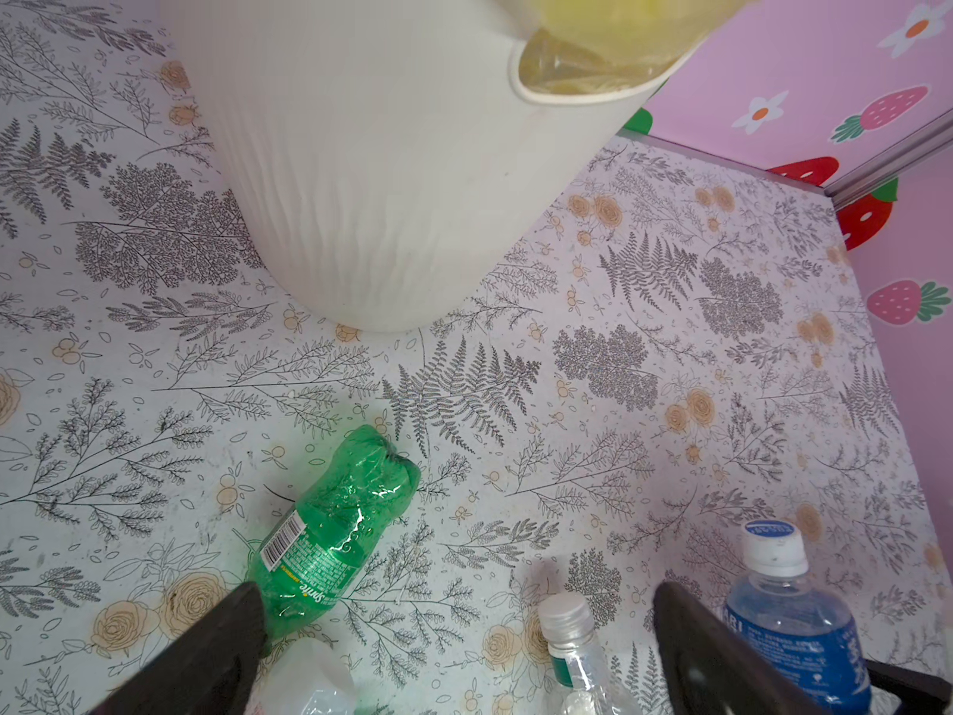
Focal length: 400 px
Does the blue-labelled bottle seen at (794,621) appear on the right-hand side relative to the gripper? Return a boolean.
True
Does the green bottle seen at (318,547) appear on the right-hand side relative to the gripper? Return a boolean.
False
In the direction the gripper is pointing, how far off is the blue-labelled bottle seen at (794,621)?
8.9 centimeters.
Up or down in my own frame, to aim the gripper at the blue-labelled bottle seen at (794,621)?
Down.
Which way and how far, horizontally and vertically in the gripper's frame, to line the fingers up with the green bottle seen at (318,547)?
8.5 centimeters to the left; 10.7 centimeters down.
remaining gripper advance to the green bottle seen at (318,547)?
11.3 centimeters.
